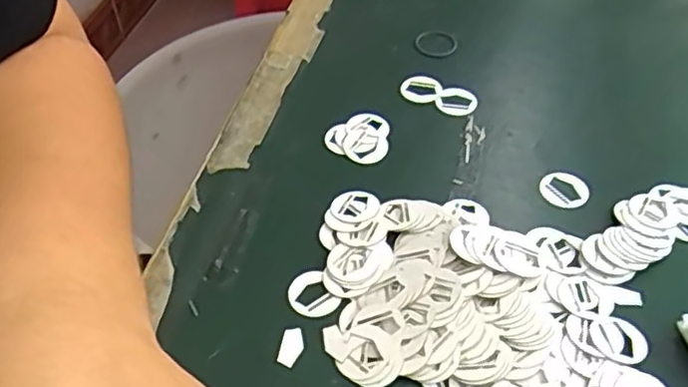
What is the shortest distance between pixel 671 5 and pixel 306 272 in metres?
0.278

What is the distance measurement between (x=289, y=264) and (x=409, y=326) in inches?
1.98

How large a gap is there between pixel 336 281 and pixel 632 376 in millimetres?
97

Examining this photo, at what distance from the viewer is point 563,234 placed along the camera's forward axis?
0.242 meters

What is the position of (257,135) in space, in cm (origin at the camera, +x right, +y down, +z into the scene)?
(-3.7, -2.5, 28.4)

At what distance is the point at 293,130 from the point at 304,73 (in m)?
0.042

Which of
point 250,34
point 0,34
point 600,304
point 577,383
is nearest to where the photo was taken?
point 577,383

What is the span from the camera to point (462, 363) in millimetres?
205

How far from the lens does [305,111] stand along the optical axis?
29.0cm

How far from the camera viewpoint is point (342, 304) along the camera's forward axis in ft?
0.739

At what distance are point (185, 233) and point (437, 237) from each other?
3.63 inches

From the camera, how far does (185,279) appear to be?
23.3 centimetres

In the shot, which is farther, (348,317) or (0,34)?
(0,34)

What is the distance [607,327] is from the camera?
0.711 ft

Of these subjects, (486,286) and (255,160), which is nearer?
(486,286)

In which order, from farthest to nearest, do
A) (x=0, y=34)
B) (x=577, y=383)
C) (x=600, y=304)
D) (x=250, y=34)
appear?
(x=250, y=34) > (x=0, y=34) > (x=600, y=304) > (x=577, y=383)

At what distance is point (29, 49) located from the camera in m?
0.265

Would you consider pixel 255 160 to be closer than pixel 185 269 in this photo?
No

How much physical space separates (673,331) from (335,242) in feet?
0.380

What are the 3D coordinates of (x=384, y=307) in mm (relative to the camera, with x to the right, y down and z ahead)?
(13, 37, 218)

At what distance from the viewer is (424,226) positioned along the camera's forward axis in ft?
0.787

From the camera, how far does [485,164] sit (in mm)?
272

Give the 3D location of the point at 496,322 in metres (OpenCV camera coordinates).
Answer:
(0.049, 0.041, 0.214)
